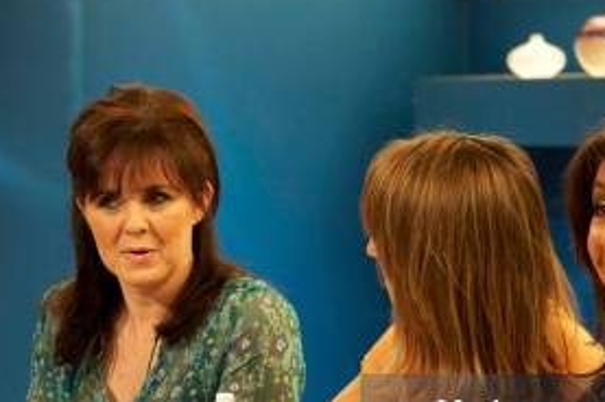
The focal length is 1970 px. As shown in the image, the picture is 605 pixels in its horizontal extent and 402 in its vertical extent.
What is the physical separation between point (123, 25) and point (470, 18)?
1556 mm

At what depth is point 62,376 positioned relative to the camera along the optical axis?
3.44m

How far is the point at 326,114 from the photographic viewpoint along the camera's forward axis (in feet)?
18.7

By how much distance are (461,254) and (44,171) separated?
2.18 meters

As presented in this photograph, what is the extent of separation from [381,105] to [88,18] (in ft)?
4.40

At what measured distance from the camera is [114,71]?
192 inches

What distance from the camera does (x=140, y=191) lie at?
3.30 metres

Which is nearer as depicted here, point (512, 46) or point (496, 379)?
point (496, 379)

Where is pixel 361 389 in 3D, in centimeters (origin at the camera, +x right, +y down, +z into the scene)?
(9, 28, 297)

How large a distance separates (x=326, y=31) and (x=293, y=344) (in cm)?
247

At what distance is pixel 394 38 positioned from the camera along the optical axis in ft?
19.4

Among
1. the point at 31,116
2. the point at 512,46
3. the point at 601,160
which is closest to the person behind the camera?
the point at 601,160

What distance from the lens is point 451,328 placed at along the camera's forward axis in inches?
107

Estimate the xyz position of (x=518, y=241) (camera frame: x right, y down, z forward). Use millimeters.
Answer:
(297, 56, 2724)

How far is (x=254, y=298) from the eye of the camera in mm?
3325

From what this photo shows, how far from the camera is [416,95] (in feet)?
19.2

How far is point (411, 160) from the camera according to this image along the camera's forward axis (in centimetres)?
277

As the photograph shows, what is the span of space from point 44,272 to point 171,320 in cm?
146

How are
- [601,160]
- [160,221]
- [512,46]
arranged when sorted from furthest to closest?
[512,46], [160,221], [601,160]

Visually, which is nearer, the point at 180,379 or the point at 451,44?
the point at 180,379

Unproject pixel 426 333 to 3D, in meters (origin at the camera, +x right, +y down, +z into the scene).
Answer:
(0.17, 0.18, 2.74)

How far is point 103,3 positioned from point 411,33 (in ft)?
4.55

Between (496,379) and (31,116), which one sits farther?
(31,116)
